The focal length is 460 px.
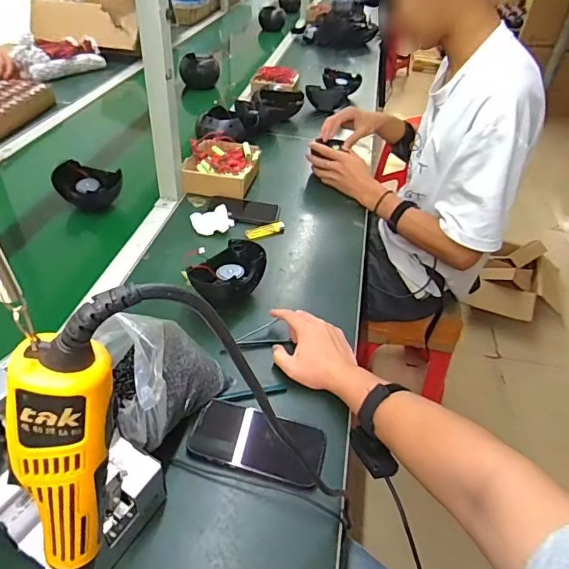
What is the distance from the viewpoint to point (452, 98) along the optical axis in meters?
0.873

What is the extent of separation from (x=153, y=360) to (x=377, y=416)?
0.257m

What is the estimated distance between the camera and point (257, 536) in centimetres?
48.6

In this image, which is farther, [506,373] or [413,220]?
[506,373]

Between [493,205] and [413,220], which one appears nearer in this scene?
[493,205]

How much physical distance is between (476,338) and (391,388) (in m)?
1.295

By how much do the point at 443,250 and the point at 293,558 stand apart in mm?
628

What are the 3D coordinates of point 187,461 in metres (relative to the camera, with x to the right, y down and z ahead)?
(-0.115, 0.210, 0.539)

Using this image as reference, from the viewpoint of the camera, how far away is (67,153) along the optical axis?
177.2cm

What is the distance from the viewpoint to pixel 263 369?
650mm

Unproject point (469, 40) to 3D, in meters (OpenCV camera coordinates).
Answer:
(0.350, -0.461, 0.860)

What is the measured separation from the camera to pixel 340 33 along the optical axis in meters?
2.036

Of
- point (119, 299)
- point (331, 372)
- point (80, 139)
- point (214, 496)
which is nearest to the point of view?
point (119, 299)

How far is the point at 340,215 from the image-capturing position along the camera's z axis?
0.982m

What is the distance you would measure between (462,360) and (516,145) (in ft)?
3.452

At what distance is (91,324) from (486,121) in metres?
0.775

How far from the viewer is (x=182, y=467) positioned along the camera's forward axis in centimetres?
53.3

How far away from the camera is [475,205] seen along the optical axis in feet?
2.669

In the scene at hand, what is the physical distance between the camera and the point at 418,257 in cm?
102.3

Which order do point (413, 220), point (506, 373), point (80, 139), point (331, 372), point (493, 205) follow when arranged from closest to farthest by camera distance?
point (331, 372) → point (493, 205) → point (413, 220) → point (506, 373) → point (80, 139)

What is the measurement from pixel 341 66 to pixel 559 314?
1.413 metres

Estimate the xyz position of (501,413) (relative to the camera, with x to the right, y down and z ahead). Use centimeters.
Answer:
(69.6, 41.2, 146.1)

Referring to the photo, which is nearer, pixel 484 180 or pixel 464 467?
pixel 464 467
